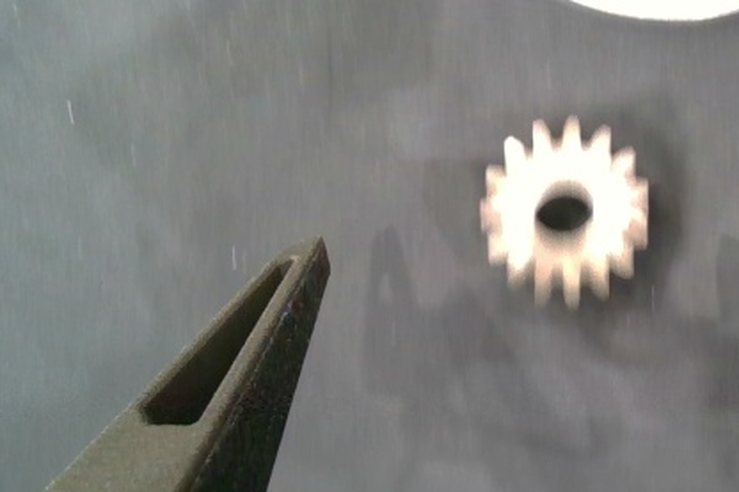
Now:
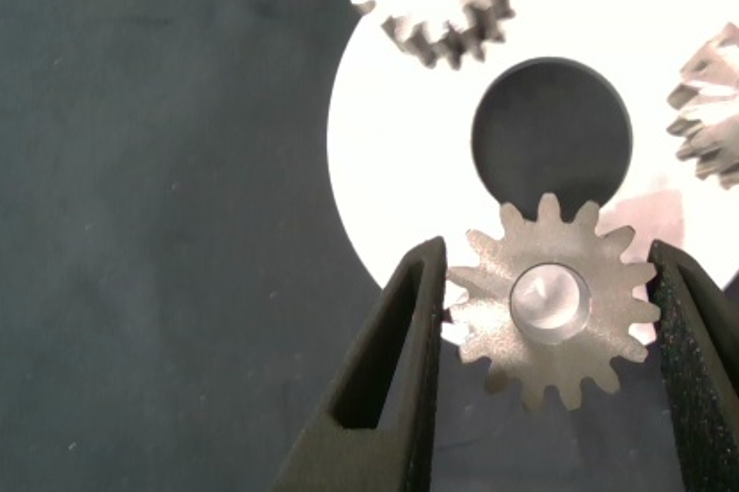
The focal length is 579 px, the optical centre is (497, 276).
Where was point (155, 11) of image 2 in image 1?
out of view
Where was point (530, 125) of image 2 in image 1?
out of view
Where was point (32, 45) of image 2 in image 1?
out of view
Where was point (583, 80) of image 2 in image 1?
out of view
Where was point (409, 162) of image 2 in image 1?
out of view
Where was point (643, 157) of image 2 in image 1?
out of view
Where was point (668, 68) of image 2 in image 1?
out of view
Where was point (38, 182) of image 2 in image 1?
out of view
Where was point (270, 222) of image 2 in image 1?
out of view
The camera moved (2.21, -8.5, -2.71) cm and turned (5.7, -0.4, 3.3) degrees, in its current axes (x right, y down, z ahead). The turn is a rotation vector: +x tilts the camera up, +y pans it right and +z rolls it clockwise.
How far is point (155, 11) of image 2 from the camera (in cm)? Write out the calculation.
Same point in image 1: out of view, so can't triangulate
Depth by eye ≈ 18.7 cm
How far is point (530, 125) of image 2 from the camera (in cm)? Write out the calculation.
Same point in image 1: out of view, so can't triangulate
Depth by eye ≈ 18.3 cm
